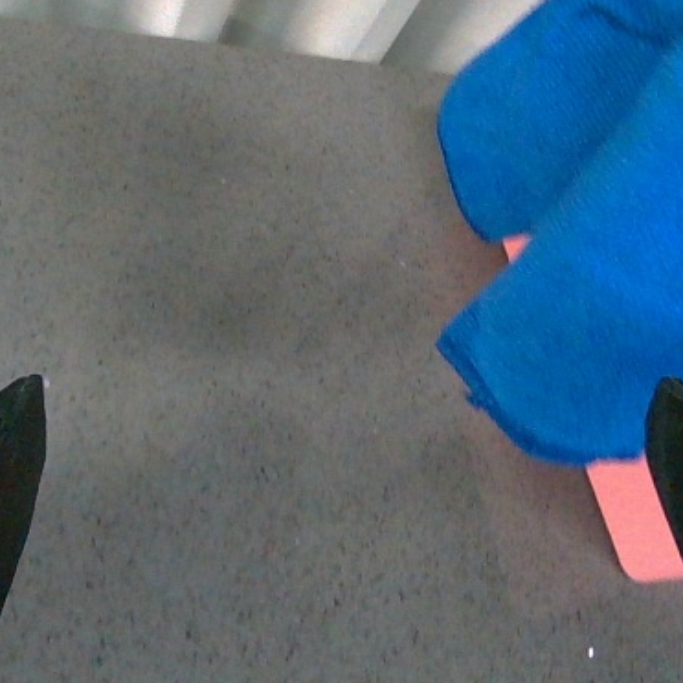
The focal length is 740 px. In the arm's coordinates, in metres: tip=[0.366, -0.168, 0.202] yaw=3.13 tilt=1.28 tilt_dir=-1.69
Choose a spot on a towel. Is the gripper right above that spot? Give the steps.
Towel: pixel (660, 263)
Where the gripper would land: below the image
Offset right in the image ≈ 0.112 m
Offset up in the image ≈ 0.080 m
Image right, in the arm's axes = (cos(yaw), sin(yaw)) = (cos(3.13), sin(3.13)) = (-1.000, 0.012)
Image up, in the arm's axes = (-sin(yaw), cos(yaw)) = (-0.012, -1.000)
Move = offset right · image right + offset up · image up = 0.112 · (-1.000, 0.012) + 0.080 · (-0.012, -1.000) = (-0.113, -0.079) m
Goal = tip + move = (0.366, -0.168) + (-0.113, -0.079) = (0.253, -0.247) m
Distance to move = √((-0.113)² + (-0.079)²) = 0.138 m
Lined up (within 0.02 m)? 0.138 ≥ 0.02, so no
